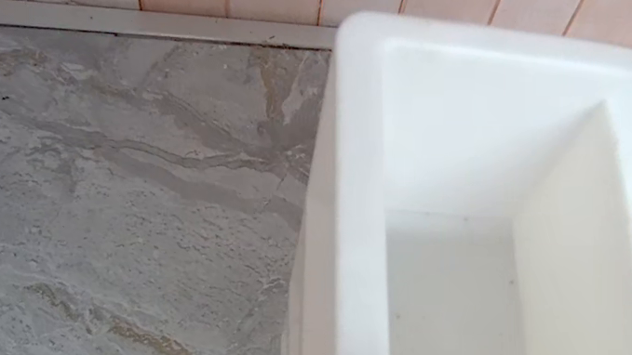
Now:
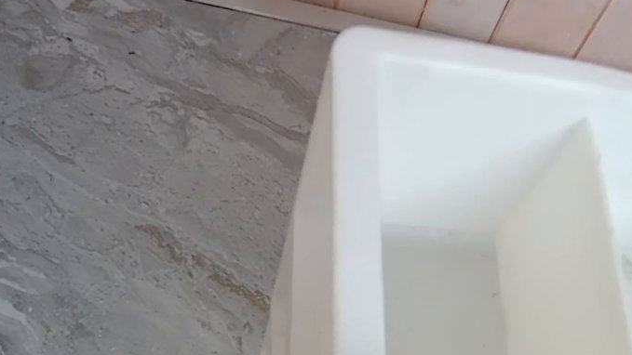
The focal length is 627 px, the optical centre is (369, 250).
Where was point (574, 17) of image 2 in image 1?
out of view
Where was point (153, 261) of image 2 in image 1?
[47, 322]
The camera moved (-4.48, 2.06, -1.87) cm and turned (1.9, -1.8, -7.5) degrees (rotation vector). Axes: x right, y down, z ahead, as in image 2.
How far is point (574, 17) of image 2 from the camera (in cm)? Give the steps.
In image 1: out of view, so can't triangulate
Estimated depth ≈ 50.6 cm
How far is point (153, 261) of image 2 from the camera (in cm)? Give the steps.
In image 1: (47, 322)
Lens distortion: small
Without the rotation = (47, 322) rotated by (-1.9, 1.8, 7.5) degrees = (63, 301)
Shift in x = 63 − 153 = -90 px
Pixels from centre = 63 − 369 = -306 px
Depth = (focal length × move right − pixels from centre × move ahead) / shift = (627 × (-4.48) − (-306) × (-1.87)) / (-90) = (-2808.96 − 572.22) / (-90) = -3381.18 / (-90) = 37.6 cm
